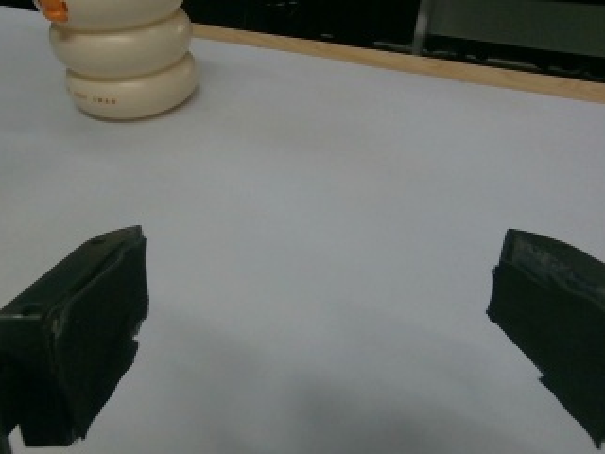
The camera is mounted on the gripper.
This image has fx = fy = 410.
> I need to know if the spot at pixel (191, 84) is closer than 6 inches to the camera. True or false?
False.
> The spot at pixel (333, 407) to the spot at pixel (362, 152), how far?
Around 6.8 inches.
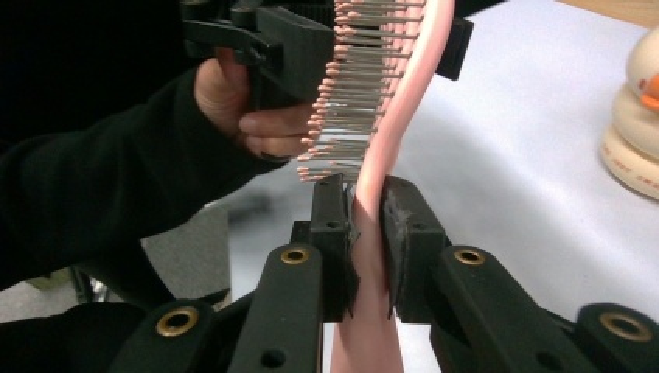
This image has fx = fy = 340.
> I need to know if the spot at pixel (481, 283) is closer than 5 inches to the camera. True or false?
True.
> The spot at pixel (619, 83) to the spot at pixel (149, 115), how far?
Around 16.3 inches.
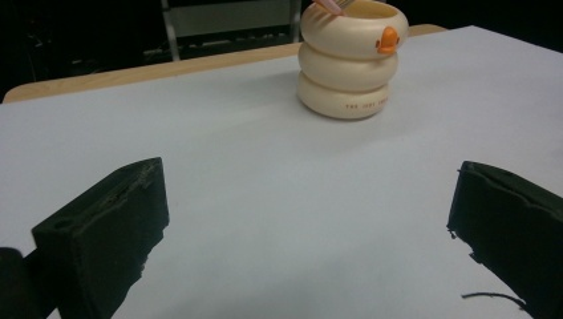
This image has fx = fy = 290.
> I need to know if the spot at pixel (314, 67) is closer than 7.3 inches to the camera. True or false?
False.
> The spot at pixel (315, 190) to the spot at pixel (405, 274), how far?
Around 3.3 inches.
